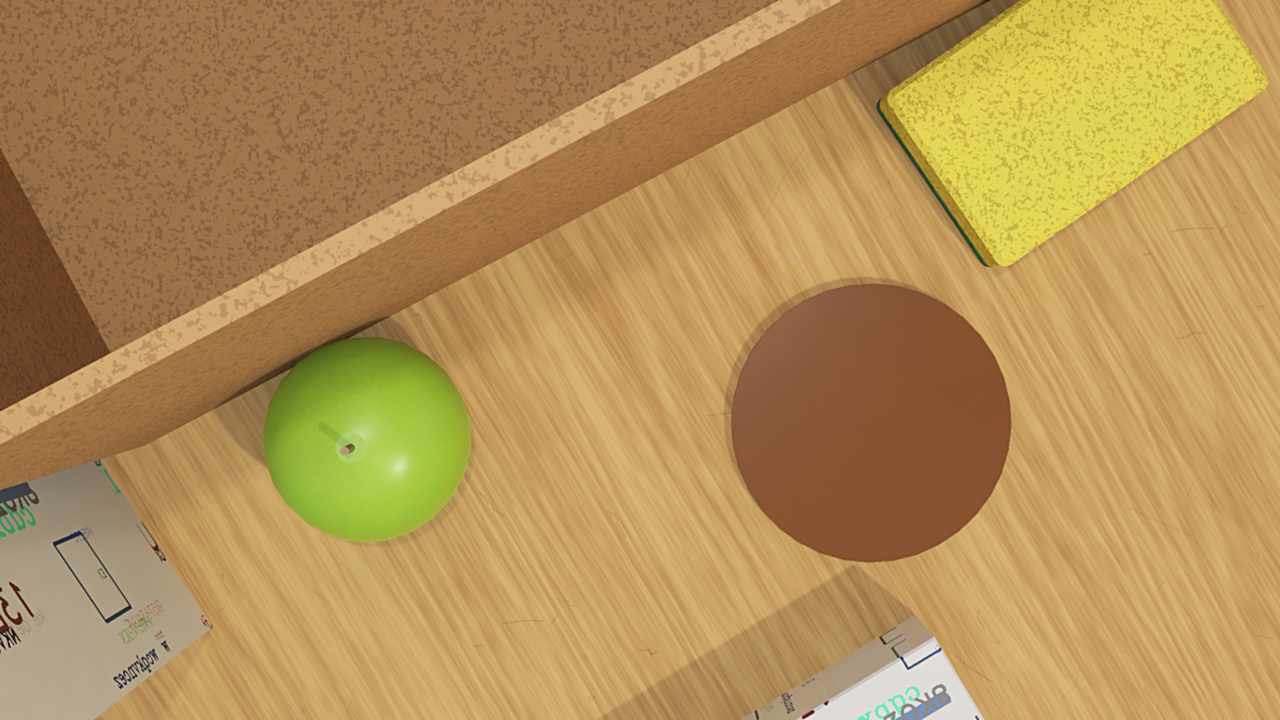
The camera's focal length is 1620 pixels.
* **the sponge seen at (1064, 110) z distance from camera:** 50.1 centimetres.
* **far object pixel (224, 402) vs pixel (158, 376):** Pixel (224, 402).
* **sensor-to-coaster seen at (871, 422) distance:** 52.8 centimetres.
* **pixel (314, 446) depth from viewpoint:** 47.5 centimetres.
